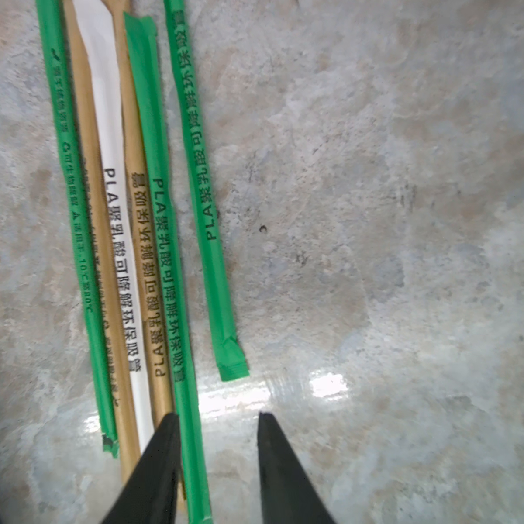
In which lateral direction, left or right, does the shorter-looking green straw at pixel column 209, row 203 sit relative to the gripper?
left
If we only count the gripper's forward direction, how far is the shorter-looking green straw at pixel column 209, row 203 from the fingertips in centimeters? Digits only.
6.6
Point the gripper at the shorter-looking green straw at pixel column 209, row 203: going by the camera picture, up or down?
up
